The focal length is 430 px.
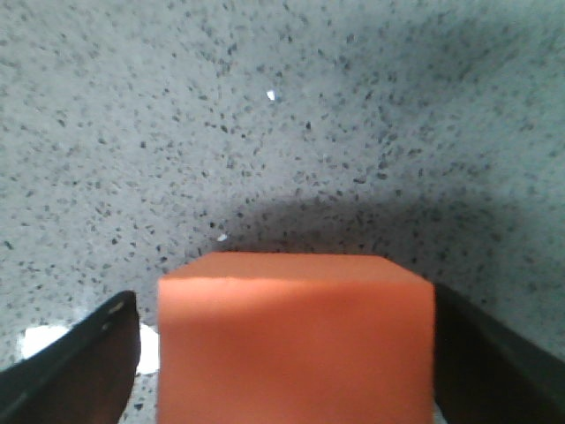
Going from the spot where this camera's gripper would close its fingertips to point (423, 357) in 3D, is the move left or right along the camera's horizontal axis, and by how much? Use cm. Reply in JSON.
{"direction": "right", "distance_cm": 2.7}

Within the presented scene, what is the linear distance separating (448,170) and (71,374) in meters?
0.129

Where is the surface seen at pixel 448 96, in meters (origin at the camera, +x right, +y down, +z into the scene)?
(0.060, -0.037, 0.155)

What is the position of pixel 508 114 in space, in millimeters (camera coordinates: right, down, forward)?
(80, -31, 154)

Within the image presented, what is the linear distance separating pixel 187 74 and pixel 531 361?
0.443 feet

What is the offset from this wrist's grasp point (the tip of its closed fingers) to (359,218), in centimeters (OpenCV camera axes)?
(2.5, -2.6, 3.7)

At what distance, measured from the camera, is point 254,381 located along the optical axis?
0.302 ft

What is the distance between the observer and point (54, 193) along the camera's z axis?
158 mm

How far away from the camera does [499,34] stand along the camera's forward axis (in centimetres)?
15.6

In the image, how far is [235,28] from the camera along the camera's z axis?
15.9cm

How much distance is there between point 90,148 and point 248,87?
61mm

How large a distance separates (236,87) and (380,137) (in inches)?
2.17

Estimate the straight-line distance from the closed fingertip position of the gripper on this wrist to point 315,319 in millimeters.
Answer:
25

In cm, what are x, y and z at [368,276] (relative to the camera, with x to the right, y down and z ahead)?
(2.1, 1.7, 10.1)

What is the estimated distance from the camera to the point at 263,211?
155 millimetres

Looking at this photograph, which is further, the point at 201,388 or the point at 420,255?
the point at 420,255

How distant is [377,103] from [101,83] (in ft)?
0.329

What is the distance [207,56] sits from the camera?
159mm

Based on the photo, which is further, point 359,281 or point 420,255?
point 420,255

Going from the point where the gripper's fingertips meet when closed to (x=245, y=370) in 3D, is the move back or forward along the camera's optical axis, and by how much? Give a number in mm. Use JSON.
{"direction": "back", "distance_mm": 24}

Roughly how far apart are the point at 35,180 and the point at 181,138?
0.055 metres

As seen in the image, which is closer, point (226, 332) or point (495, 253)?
point (226, 332)

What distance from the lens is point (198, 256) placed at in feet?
0.507

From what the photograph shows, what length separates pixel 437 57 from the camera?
0.512 ft

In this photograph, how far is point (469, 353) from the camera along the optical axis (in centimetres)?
9.0
